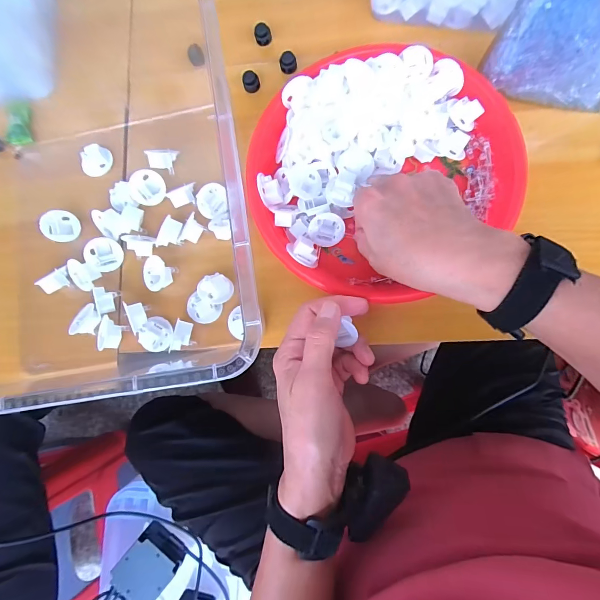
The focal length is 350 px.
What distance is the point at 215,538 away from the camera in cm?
44.0

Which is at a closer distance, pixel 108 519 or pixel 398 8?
pixel 398 8

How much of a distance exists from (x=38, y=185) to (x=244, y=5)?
0.967 ft

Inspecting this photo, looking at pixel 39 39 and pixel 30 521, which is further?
pixel 30 521

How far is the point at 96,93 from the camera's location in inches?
15.63

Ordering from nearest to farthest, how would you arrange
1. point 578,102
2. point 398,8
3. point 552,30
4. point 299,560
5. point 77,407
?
1. point 299,560
2. point 552,30
3. point 578,102
4. point 398,8
5. point 77,407

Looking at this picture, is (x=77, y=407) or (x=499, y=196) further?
(x=77, y=407)

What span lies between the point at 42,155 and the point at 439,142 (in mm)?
411

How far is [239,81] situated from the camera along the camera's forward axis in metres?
0.36

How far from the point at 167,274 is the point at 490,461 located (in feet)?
1.15

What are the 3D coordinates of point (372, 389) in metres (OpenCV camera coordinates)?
(0.123, 0.153, 0.598)

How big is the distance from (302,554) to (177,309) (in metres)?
0.23

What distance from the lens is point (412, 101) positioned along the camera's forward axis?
1.063 feet

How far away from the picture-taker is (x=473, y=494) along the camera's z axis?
0.960 feet

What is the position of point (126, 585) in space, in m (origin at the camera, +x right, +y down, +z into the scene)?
(-0.240, 0.396, 0.487)

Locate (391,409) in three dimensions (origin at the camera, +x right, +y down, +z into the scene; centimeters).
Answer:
(15.0, 17.8, 57.4)

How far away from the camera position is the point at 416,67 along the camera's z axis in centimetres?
31.7

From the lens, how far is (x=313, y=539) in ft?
0.76

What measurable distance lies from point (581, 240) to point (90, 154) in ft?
1.57

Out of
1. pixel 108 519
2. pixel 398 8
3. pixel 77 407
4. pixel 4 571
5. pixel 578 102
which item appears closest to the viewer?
pixel 578 102

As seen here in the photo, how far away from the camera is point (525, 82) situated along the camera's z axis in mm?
306

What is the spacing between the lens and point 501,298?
0.20 metres

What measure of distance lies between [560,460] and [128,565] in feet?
1.82
